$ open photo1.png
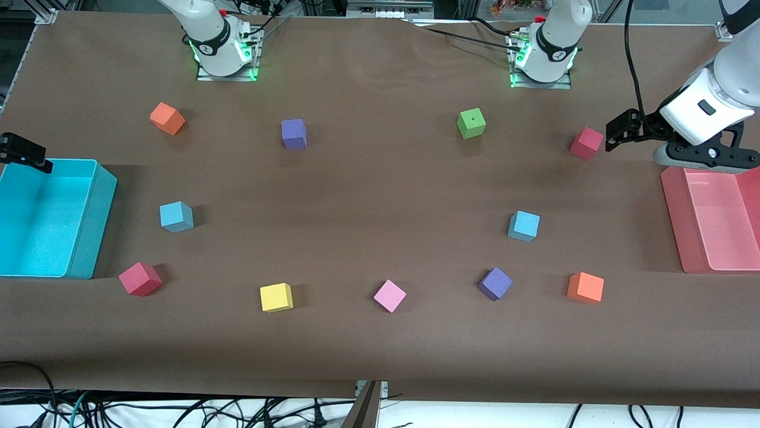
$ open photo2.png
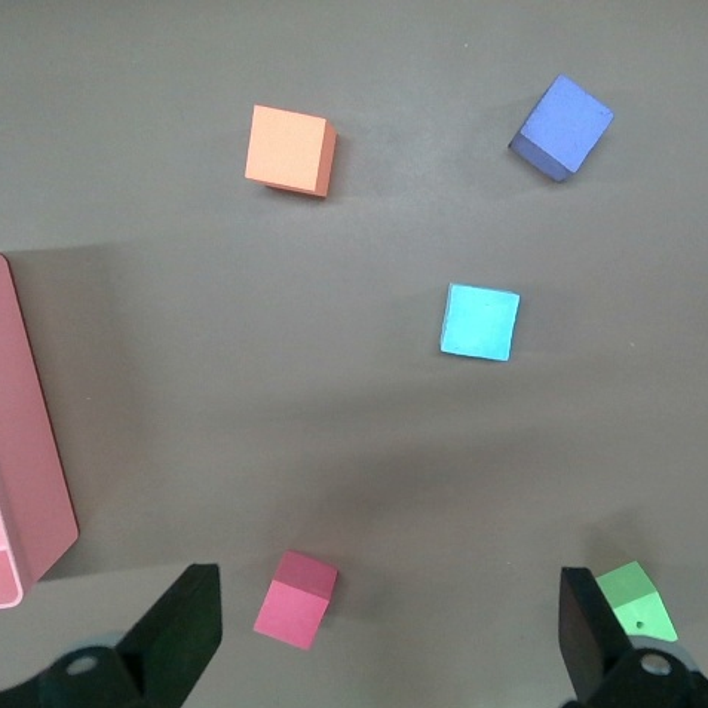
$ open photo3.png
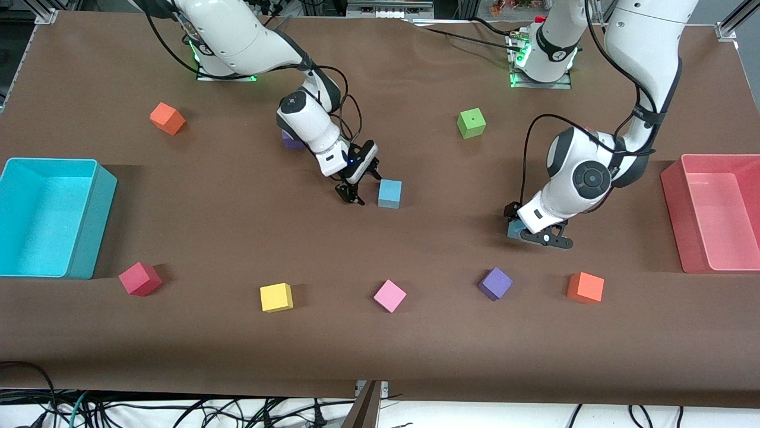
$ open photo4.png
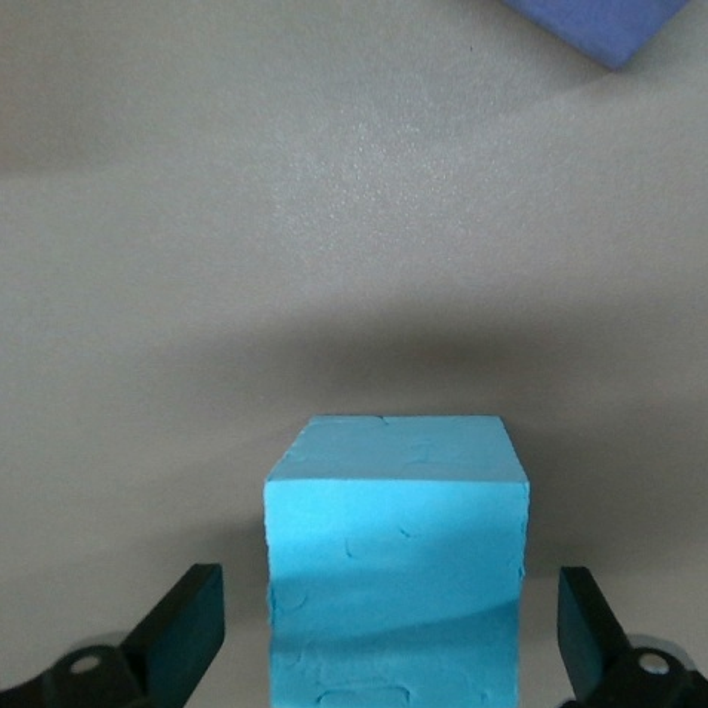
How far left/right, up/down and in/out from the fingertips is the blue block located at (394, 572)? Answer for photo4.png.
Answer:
Move the gripper 0.2 centimetres right, 1.7 centimetres up and 3.1 centimetres back.
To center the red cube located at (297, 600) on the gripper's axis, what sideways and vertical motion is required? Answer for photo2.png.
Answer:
Correction is 11.8 centimetres left and 20.3 centimetres down.
